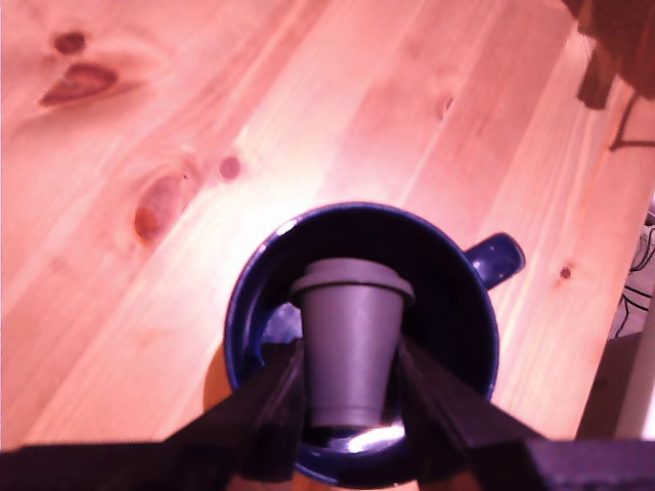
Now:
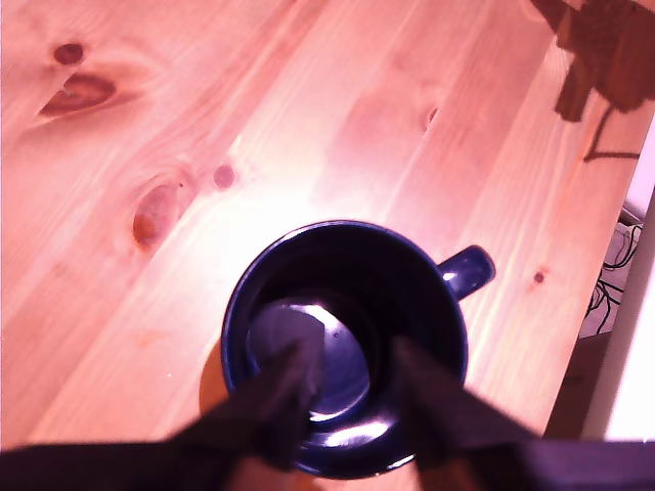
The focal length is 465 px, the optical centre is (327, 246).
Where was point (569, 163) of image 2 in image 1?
[594, 152]
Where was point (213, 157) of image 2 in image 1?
[219, 147]
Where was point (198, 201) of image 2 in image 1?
[202, 193]
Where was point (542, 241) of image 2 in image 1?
[568, 235]
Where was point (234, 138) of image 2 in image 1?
[241, 128]
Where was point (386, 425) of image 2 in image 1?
[404, 427]
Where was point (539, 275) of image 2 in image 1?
[566, 270]
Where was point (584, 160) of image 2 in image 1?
[610, 149]
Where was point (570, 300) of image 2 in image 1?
[599, 297]
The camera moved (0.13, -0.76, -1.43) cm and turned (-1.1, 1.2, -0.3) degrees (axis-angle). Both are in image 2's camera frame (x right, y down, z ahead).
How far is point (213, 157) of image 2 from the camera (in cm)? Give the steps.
Match in image 1: (219, 147)
Lens distortion: small
With the camera's turn undone = (219, 147) rotated by (1.1, -1.2, 0.3) degrees = (209, 137)
Parallax in y = 137 - 157 = -20 px
Pixels from centre = 137 - 246 = -109 px
Depth = (focal length · move down - pixels from centre · move ahead) / parallax = (465 · (-0.76) - (-109) · (-1.43)) / (-20) = (-353.4 - 155.87) / (-20) = -509.27 / (-20) = 25.5 cm
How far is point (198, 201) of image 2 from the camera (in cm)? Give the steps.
Match in image 1: (202, 193)
Lens distortion: small
With the camera's turn undone = (202, 193) rotated by (1.1, -1.2, 0.3) degrees = (191, 183)
Parallax in y = 183 - 201 = -18 px
Pixels from centre = 183 - 246 = -63 px
Depth = (focal length · move down - pixels from centre · move ahead) / parallax = (465 · (-0.76) - (-63) · (-1.43)) / (-18) = (-353.4 - 90.09) / (-18) = -443.49 / (-18) = 24.6 cm
